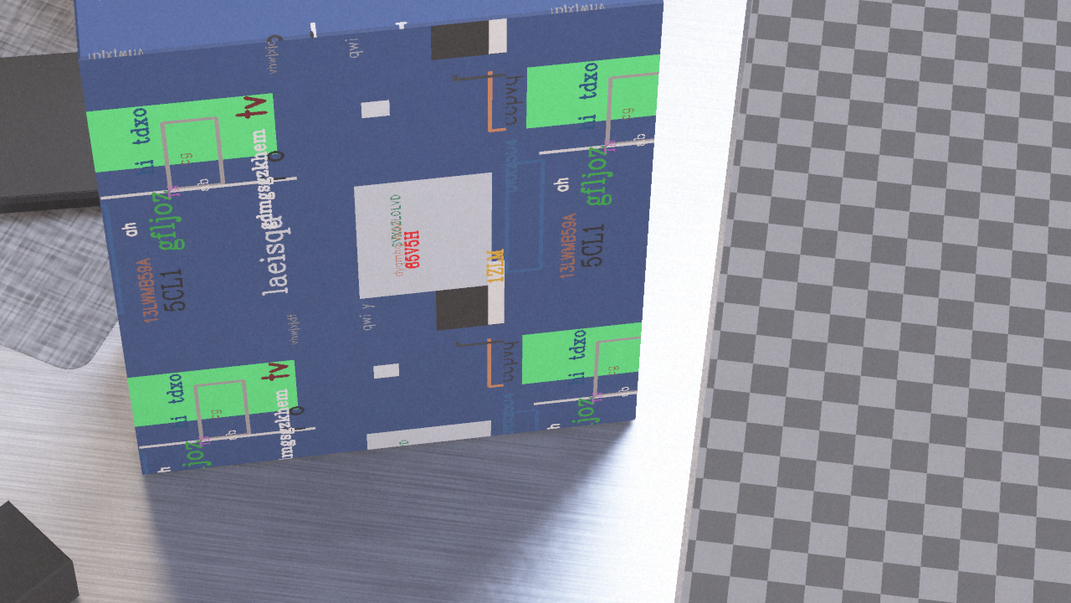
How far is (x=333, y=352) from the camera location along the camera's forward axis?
1027mm

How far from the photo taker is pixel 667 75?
117.7 centimetres

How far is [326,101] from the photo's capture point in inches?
36.51

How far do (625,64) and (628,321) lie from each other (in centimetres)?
12.8

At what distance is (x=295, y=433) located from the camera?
106.0cm

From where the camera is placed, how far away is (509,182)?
970 mm

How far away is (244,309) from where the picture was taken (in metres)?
1.002

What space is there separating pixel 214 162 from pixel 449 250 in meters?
0.089

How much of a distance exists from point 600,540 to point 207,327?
152 mm

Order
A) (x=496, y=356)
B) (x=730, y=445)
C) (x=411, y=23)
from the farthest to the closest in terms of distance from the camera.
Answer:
(x=730, y=445), (x=496, y=356), (x=411, y=23)

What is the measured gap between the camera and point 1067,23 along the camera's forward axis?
2.053 m

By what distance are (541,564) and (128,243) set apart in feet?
0.601

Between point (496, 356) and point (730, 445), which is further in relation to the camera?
point (730, 445)

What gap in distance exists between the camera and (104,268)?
3.672 feet

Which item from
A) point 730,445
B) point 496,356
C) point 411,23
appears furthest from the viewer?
point 730,445

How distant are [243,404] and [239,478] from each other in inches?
1.42

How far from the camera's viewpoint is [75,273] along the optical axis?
1.118 meters

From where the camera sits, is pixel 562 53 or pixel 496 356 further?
pixel 496 356

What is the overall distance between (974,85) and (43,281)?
1.020 m

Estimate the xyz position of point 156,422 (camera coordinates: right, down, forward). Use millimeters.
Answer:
(-125, 40, 1044)

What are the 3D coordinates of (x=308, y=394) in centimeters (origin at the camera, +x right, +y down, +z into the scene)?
(-7.5, 3.0, 104.3)

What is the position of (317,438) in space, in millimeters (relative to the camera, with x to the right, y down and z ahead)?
(-73, 46, 1064)
